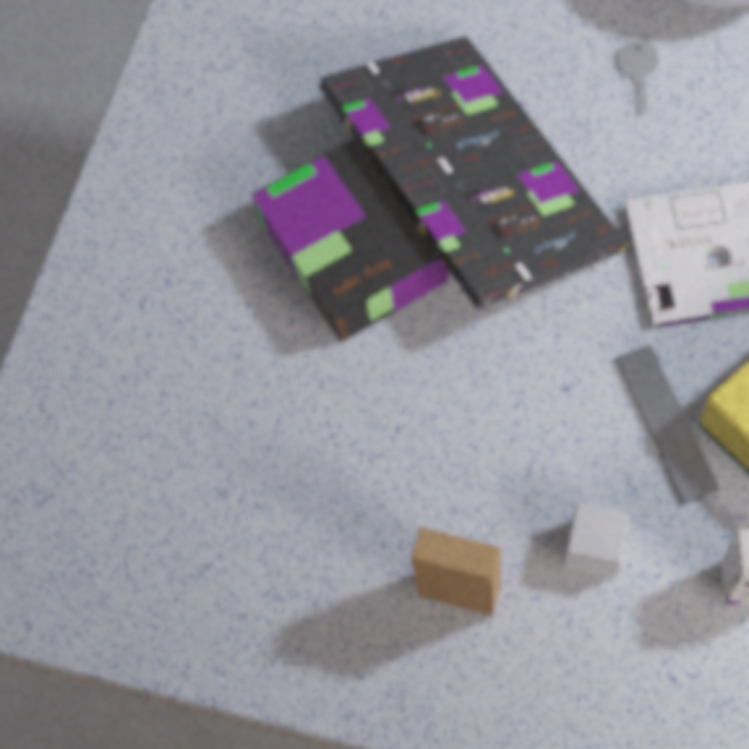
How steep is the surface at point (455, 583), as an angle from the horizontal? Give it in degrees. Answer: 90°
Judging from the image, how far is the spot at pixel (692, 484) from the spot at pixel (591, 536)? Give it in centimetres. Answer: 7.2 cm
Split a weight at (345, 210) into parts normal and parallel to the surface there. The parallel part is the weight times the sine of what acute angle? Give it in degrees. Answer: 0°
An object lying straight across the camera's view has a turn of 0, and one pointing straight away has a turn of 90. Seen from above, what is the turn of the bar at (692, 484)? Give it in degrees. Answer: 70°
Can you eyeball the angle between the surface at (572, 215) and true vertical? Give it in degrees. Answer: 71°
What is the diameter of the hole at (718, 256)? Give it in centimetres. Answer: 1.5 cm
